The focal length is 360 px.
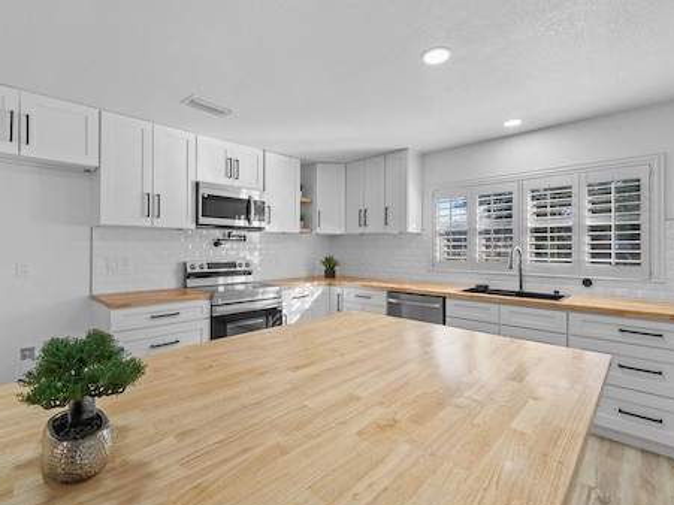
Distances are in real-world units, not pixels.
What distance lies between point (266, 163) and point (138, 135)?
1.31m

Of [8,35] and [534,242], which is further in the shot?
[534,242]

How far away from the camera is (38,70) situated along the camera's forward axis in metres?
2.15

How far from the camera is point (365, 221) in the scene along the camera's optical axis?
169 inches

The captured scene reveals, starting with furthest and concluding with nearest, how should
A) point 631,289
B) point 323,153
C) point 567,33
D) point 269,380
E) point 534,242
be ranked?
point 323,153 > point 534,242 > point 631,289 > point 567,33 > point 269,380

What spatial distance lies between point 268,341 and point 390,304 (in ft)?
7.42

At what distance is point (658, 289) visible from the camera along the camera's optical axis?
8.91 feet

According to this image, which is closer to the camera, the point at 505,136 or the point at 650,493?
the point at 650,493

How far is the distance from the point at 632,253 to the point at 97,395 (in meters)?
3.53

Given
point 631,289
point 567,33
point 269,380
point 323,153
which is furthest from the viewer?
point 323,153

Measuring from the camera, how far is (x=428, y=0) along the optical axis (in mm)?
1558

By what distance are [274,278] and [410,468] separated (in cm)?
387

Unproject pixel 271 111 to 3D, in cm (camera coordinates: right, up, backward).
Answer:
(-52, 112, -279)

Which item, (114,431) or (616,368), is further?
(616,368)

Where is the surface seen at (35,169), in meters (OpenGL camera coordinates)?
(-2.37, 0.65, -2.78)

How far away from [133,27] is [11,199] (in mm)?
1864

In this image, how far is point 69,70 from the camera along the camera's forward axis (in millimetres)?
2158

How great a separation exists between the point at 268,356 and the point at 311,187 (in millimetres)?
3407

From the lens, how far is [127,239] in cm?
325

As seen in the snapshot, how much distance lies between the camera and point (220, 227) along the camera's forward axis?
350cm

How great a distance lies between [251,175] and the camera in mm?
3793

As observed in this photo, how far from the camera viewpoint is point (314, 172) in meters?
4.47

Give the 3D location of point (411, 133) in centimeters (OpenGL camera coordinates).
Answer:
(71, 113, -337)
